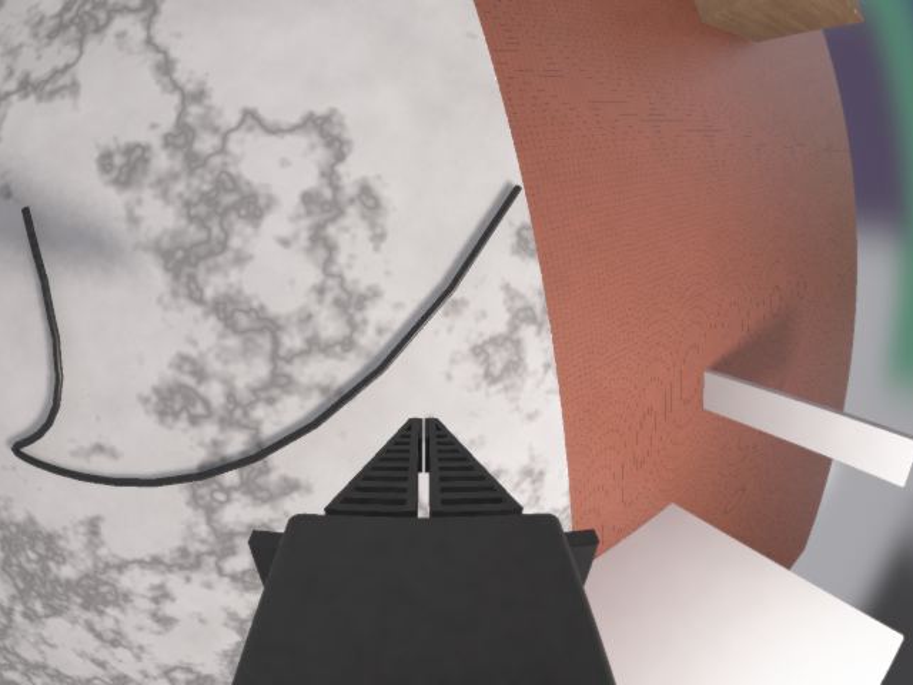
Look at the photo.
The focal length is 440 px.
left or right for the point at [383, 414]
Left.
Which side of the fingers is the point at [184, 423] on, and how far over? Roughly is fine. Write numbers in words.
Fourteen centimetres to the left.
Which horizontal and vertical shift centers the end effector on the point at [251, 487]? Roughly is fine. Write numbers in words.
Ten centimetres to the left, eight centimetres down.
